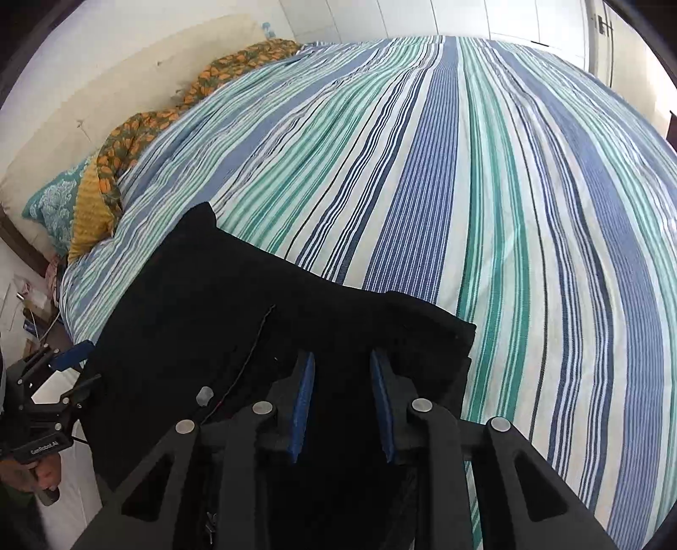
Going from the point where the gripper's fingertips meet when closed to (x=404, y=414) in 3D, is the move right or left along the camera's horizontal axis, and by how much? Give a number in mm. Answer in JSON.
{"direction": "right", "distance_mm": 19}

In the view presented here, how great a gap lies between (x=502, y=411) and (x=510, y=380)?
2.1cm

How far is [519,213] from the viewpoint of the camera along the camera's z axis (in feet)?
0.648

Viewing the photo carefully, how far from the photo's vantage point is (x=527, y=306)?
15.6cm

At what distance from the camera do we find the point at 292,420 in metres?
0.071

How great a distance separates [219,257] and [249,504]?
202mm

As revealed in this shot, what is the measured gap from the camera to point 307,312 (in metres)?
0.147

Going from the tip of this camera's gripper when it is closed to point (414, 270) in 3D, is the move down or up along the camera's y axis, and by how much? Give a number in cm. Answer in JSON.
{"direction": "up", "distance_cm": 5.2}

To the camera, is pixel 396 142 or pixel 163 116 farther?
pixel 163 116

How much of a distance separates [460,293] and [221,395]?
0.574 feet

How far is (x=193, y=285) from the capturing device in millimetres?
193

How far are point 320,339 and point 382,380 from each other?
0.175ft

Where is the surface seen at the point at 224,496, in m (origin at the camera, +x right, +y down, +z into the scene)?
(-0.026, 0.046, 0.040)

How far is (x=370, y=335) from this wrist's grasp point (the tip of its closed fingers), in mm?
19

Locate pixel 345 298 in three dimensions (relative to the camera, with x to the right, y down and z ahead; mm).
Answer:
(2, 4, 148)

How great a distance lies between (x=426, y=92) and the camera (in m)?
0.355

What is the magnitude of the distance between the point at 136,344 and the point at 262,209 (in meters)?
0.205

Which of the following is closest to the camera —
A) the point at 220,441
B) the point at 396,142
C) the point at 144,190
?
the point at 220,441

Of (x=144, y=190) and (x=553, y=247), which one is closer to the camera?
(x=553, y=247)

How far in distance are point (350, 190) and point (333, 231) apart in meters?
0.060

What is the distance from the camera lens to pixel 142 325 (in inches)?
7.53

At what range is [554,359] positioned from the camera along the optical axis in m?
0.130

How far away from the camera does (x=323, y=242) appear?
236mm

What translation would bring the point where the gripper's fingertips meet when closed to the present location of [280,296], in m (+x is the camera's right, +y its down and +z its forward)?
(-0.040, -0.033, 0.030)

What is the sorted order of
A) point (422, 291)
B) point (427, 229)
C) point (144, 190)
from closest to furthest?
point (422, 291) < point (427, 229) < point (144, 190)

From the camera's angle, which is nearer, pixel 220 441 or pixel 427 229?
pixel 220 441

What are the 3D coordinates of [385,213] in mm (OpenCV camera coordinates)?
(41, -73, 236)
